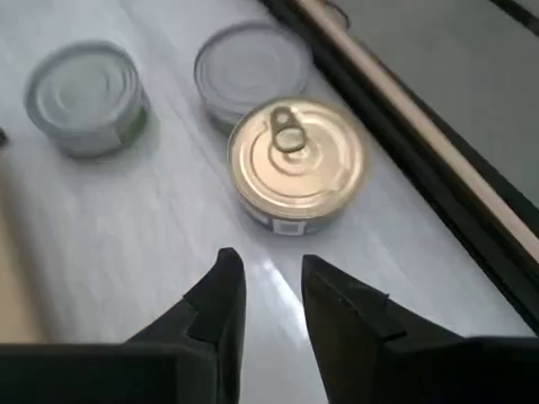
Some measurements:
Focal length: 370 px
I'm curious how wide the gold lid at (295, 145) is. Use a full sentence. The estimated width of the gold lid at (295, 145) is 7.9 centimeters.
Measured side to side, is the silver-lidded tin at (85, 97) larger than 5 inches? No
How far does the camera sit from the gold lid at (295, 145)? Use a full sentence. The camera is separated from the gold lid at (295, 145) by 22.1 centimeters.
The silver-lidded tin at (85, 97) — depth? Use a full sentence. Measured from the camera, the silver-lidded tin at (85, 97) is 26.8 centimeters away.
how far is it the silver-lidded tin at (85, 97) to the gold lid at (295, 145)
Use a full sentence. The segment joining the silver-lidded tin at (85, 97) and the gold lid at (295, 145) has a length of 16.1 centimeters.
